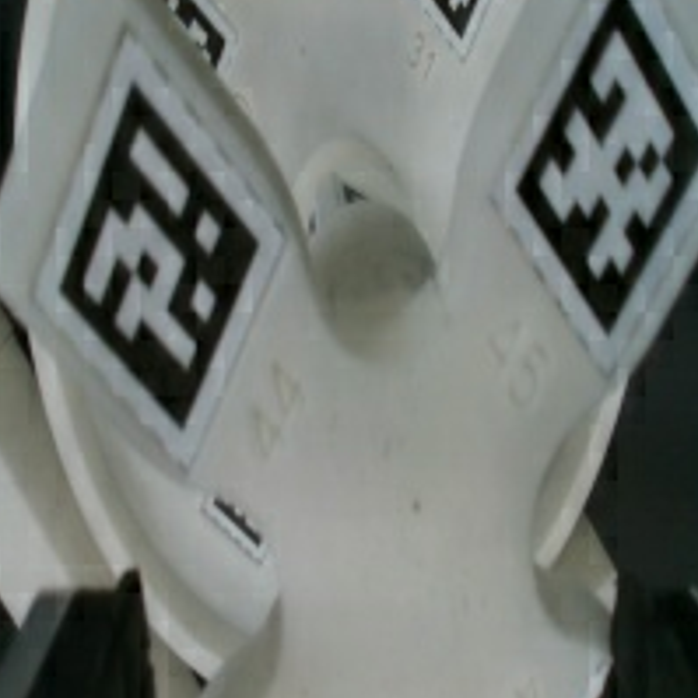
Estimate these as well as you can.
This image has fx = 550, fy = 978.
Could you estimate how far the spot at pixel (243, 576) is from the camera? I need it in cm. 21.2 centimeters
how far the spot at pixel (243, 576) from the spot at pixel (696, 552)
I need it in cm. 18.7 centimeters
Estimate, in the real 3D scene, the distance from the spot at pixel (271, 233) to the spot at pixel (370, 440). I need it in cm. 2.3 centimeters
Straight-line distance, the spot at pixel (548, 320) to the spot at pixel (531, 1)? I need it in cm. 2.5 centimeters
is the spot at pixel (327, 380) nearer to camera compared to the spot at pixel (696, 552) Yes
The spot at pixel (531, 1) — depth? I need it in cm. 7.7 centimeters
depth from camera for the spot at pixel (370, 440)
I need it in cm. 8.2 centimeters
